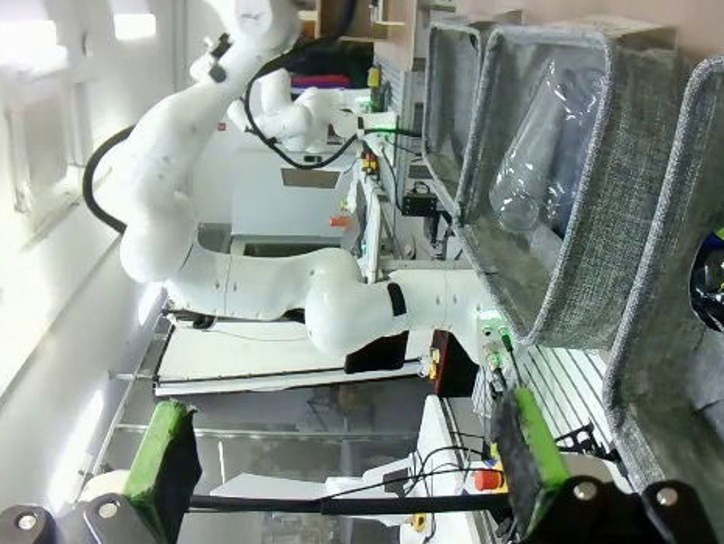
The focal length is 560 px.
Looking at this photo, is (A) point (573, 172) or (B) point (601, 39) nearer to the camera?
(B) point (601, 39)

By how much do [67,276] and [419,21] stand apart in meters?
2.409

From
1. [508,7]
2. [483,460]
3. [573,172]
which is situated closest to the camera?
[573,172]

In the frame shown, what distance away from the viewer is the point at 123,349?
3883 millimetres

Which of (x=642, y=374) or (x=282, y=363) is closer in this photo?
(x=642, y=374)

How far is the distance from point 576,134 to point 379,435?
3596mm

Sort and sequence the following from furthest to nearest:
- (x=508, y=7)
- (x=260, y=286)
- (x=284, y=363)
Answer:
(x=284, y=363) > (x=260, y=286) > (x=508, y=7)

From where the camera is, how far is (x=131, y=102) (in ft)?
12.747

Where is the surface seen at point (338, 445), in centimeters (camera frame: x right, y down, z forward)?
(-15.4, 120.1, 378.8)

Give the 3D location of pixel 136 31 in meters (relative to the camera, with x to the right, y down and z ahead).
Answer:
(-1.743, -1.866, 3.859)

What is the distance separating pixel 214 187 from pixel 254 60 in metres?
4.292

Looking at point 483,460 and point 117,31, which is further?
point 117,31

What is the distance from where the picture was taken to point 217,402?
4092 mm

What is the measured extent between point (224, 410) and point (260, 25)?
3699 millimetres

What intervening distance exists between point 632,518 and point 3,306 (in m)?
2.834

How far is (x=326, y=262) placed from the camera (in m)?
0.945

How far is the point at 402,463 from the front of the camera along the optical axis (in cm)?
129.0

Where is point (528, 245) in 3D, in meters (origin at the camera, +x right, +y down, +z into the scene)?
(0.176, -0.027, 0.577)

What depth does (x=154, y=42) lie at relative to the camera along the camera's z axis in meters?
4.268

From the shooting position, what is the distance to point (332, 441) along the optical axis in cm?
380.7

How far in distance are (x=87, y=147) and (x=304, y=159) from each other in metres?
1.803

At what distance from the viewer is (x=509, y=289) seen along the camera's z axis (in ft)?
1.550

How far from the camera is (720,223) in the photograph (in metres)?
0.278
